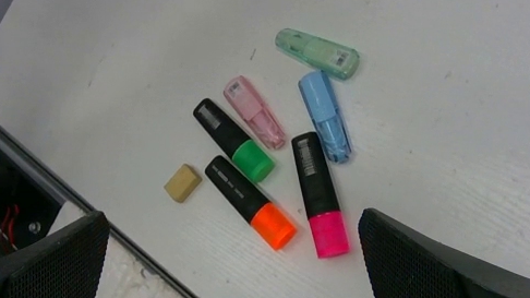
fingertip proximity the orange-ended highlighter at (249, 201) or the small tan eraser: the orange-ended highlighter
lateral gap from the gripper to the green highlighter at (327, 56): right 7.9 cm
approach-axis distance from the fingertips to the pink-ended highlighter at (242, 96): 22.1 cm
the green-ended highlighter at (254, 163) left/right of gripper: right
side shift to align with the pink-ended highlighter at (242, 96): right 0.6 cm
